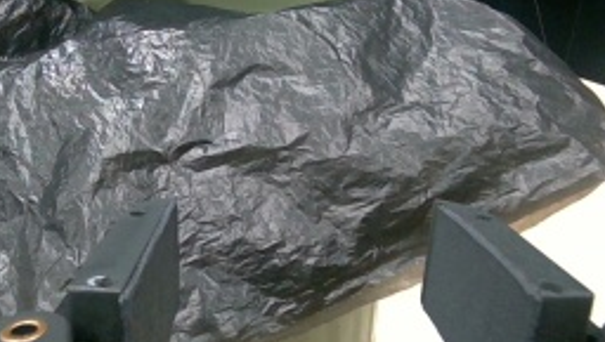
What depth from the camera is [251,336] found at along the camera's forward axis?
0.162 m

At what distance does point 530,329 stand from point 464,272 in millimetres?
20

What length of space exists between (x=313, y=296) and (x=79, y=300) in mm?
111

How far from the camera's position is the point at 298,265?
16.5cm

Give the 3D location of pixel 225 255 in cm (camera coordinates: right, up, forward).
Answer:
(-2.5, -2.8, 16.5)

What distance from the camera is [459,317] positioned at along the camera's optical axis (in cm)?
8.8

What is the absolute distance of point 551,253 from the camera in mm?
358

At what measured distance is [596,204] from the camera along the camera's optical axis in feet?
1.295

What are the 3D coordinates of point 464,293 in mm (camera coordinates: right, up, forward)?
(27, -20, 87)

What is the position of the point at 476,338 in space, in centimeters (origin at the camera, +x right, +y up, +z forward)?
(2.7, -2.7, 8.2)

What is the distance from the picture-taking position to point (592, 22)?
1.541 meters

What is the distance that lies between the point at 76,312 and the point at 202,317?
10.2 centimetres

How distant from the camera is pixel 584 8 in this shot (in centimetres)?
153.3

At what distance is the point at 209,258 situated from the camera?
165mm

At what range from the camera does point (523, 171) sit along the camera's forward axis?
177mm
